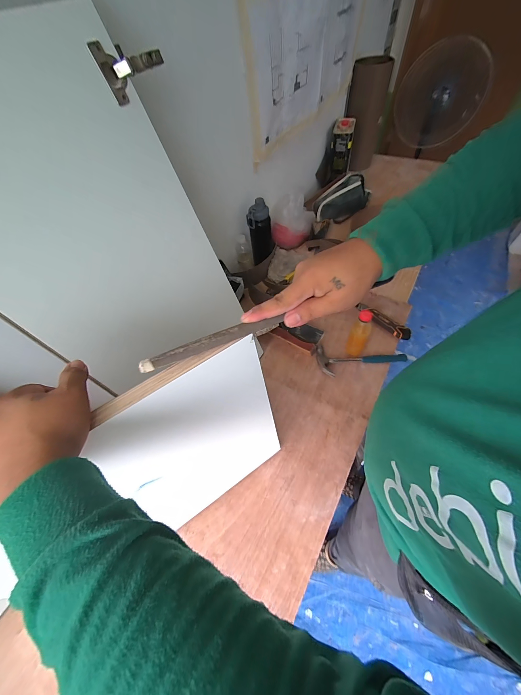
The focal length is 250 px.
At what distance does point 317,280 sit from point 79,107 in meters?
0.412

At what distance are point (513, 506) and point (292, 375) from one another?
0.621 m

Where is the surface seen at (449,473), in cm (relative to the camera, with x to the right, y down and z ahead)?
(14.7, 9.7, 19.7)

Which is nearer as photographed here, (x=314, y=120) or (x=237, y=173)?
(x=237, y=173)

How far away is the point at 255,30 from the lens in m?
0.621

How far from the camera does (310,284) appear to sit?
0.886ft

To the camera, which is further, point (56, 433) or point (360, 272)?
point (360, 272)

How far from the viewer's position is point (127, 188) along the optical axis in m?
0.433

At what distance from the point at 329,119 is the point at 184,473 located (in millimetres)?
1413

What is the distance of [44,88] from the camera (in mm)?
329

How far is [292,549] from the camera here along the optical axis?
542 millimetres

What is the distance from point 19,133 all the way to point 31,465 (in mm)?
450

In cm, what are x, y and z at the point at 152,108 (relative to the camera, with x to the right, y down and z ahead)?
(-28.5, -63.2, 67.2)

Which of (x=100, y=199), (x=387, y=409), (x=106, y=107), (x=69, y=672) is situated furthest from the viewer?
(x=100, y=199)

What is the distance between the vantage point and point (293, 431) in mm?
669

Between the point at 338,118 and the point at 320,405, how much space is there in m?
1.251

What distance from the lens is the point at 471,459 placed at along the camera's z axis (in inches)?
7.02

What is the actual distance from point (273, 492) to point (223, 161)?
3.154 ft

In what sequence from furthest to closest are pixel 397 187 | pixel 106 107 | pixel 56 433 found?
1. pixel 397 187
2. pixel 106 107
3. pixel 56 433

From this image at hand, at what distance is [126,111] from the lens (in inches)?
14.61

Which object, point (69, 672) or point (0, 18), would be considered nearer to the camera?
point (69, 672)

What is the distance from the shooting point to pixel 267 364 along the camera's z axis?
775 mm

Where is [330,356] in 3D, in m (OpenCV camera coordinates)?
(0.217, 0.028, 0.792)
